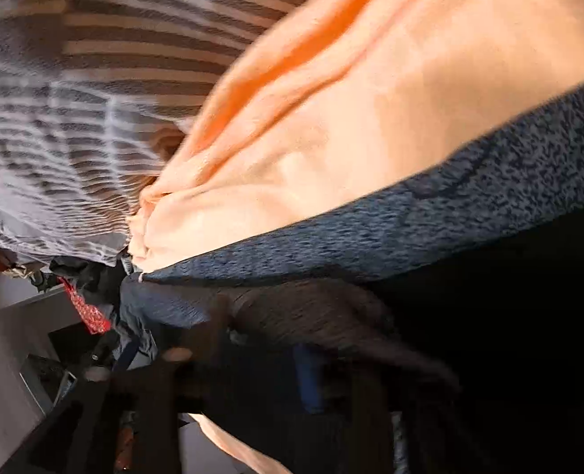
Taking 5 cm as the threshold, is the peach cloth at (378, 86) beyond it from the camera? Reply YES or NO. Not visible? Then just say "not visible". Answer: YES
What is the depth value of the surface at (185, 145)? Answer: About 15.7 cm
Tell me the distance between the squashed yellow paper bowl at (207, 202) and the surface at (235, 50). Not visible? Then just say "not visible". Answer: not visible
